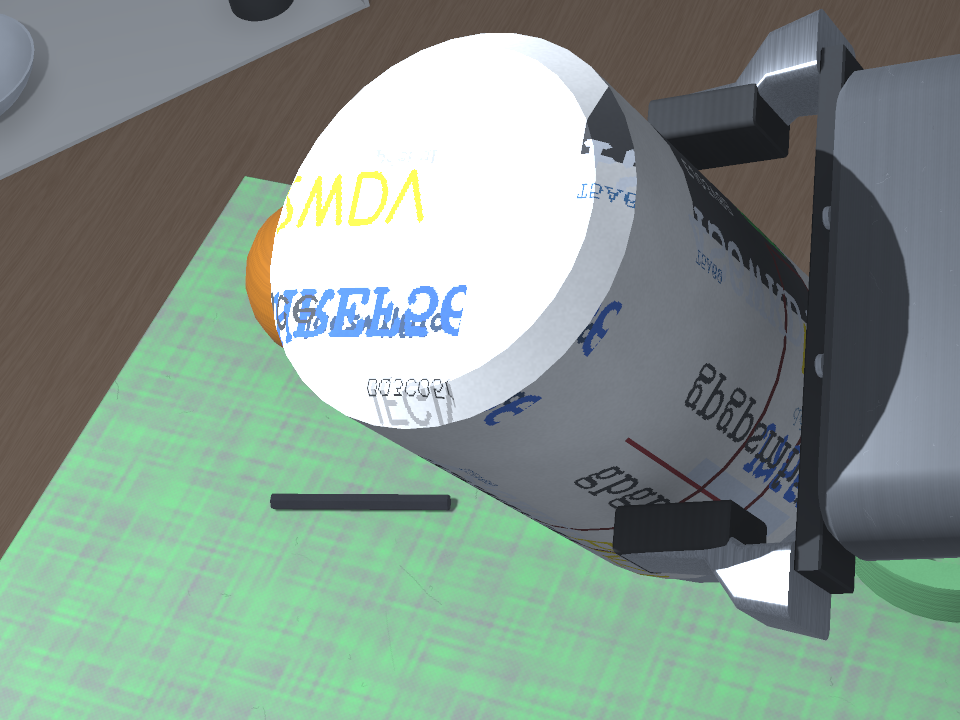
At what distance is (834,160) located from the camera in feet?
1.456

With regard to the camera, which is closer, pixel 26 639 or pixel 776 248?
pixel 776 248

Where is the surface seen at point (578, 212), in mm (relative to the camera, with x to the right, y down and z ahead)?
(19, -29, 399)

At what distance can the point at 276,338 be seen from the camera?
37.29 inches

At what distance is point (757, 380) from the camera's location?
17.77 inches

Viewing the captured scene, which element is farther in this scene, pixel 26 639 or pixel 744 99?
pixel 26 639

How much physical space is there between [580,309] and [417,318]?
3.5 centimetres

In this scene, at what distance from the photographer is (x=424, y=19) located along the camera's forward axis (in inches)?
90.02

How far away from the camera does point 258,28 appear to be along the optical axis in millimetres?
2312

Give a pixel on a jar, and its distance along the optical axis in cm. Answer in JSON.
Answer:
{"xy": [542, 295], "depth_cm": 39.7}

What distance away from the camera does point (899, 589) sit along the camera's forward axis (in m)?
0.832

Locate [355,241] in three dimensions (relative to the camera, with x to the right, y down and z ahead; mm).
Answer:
(-26, -25, 426)

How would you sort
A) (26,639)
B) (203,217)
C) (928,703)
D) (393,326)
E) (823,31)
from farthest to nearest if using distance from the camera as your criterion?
1. (203,217)
2. (26,639)
3. (928,703)
4. (823,31)
5. (393,326)

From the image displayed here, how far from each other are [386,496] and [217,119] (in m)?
1.380

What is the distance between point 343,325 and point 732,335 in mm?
84

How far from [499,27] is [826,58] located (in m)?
1.825

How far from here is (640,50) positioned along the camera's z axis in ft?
7.212

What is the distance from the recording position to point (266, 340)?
0.993 meters
